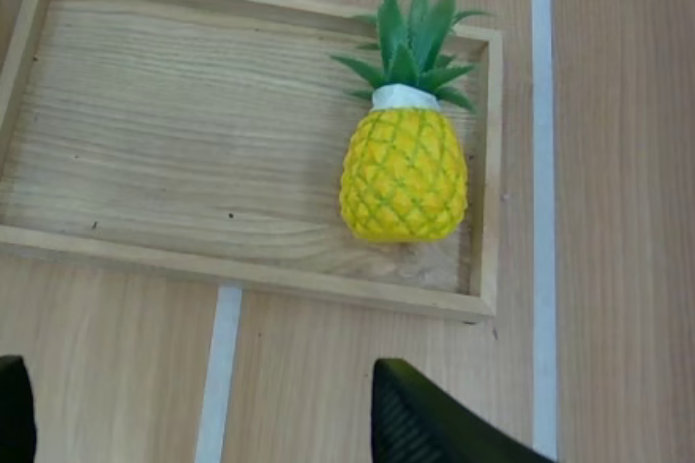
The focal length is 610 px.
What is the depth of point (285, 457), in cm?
29.3
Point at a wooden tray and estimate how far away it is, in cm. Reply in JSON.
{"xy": [174, 117], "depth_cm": 32.6}
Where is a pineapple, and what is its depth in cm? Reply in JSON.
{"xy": [405, 166], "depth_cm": 26.8}
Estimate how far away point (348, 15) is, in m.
0.334
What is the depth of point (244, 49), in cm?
34.0
